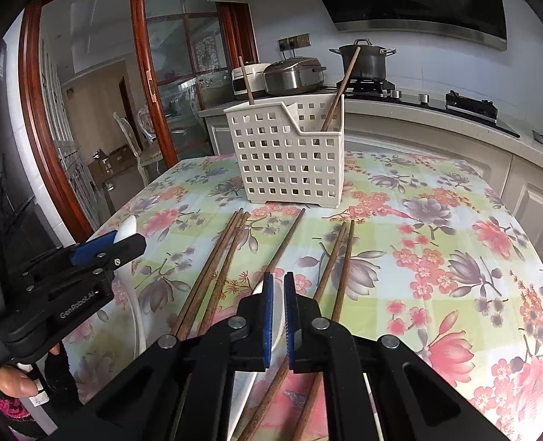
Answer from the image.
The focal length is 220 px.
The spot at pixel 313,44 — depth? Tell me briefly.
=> Its depth is about 104 cm.
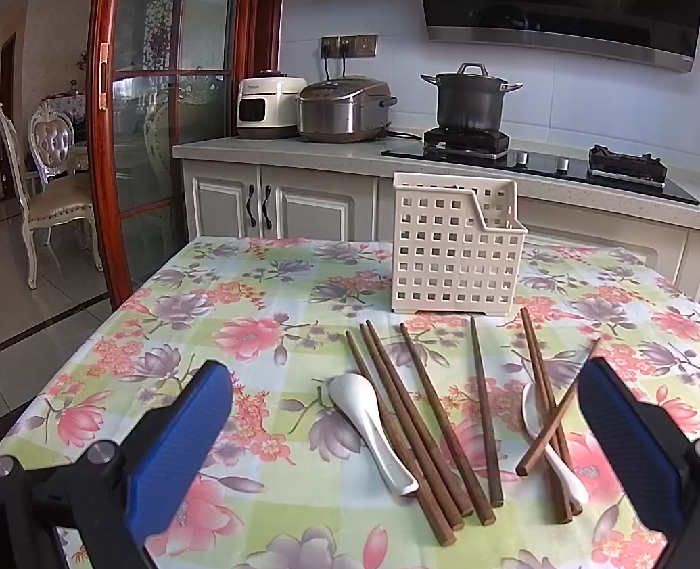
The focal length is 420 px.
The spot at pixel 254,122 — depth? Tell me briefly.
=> Its depth is about 137 cm.
